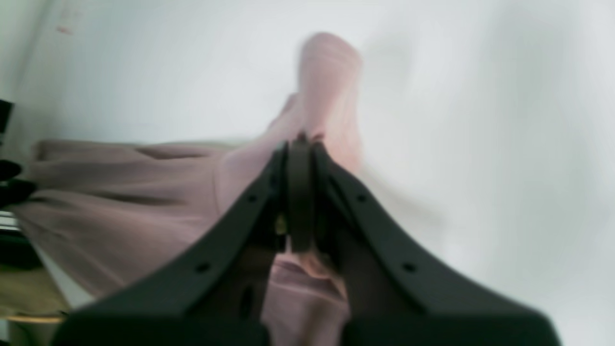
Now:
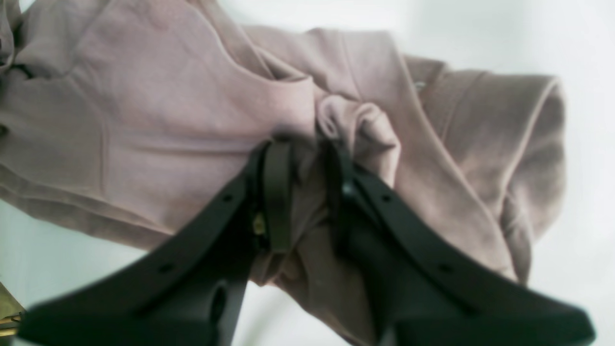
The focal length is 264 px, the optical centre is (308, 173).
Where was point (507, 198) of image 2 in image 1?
out of view
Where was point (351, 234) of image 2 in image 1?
on the gripper
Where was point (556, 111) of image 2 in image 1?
out of view
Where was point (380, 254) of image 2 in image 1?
on the gripper
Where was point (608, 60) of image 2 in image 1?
out of view
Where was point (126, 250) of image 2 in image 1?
out of view
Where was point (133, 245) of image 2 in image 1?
out of view
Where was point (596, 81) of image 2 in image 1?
out of view
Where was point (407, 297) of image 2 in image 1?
on the gripper
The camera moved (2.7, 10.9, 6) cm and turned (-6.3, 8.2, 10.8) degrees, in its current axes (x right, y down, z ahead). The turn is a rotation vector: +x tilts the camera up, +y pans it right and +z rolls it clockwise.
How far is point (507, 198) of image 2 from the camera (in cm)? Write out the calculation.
Match in image 1: out of view, so can't triangulate
Estimated depth ≈ 9.8 cm
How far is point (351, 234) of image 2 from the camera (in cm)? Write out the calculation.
Match in image 1: it moves with the camera, so can't triangulate
Estimated depth ≈ 9.3 cm
